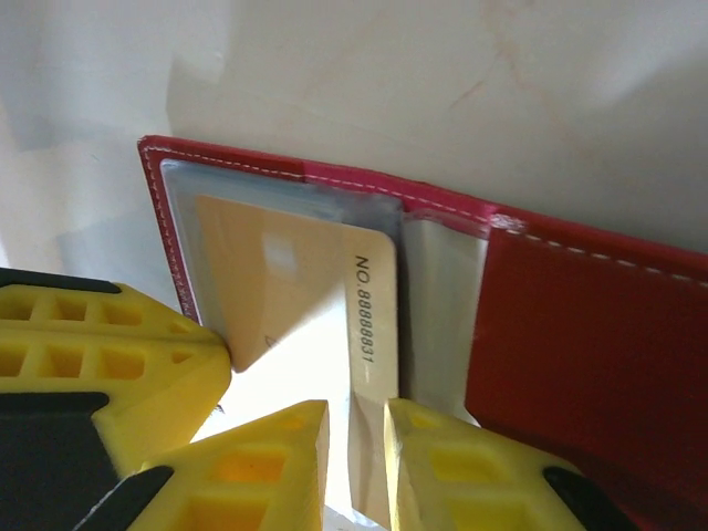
[request] Compute the depth of the spot at pixel <464, 429> in camera coordinates. Answer in centimetres. Answer in a sentence.
[reply] It's roughly 7.5 centimeters from the lens.
[request] which of the spot at pixel <333, 49> and the spot at pixel <138, 328> does the camera see from farther away
Answer in a sentence.
[reply] The spot at pixel <138, 328> is the farther one.
[request] Check whether the distance from the camera to the spot at pixel <404, 387> is below 13 centimeters.
[reply] Yes.
[request] In this image, is the spot at pixel <184, 384> over 8 centimeters away from the camera?
[reply] Yes.
[request] Work out how far the spot at pixel <210, 158> is from the camera's viewpoint. Answer in centimetres. Tell me briefly.
[reply] Close to 10.7 centimeters.
[request] What's the distance to the spot at pixel <579, 379> from the camera position? Answer in centimetres. Tell me briefly.
[reply] Around 7.0 centimeters.
[request] What's the distance between the spot at pixel <579, 379> and the spot at pixel <404, 387>? Answer in centimetres. Tell me briefly.
[reply] About 3.6 centimeters, straight-line.
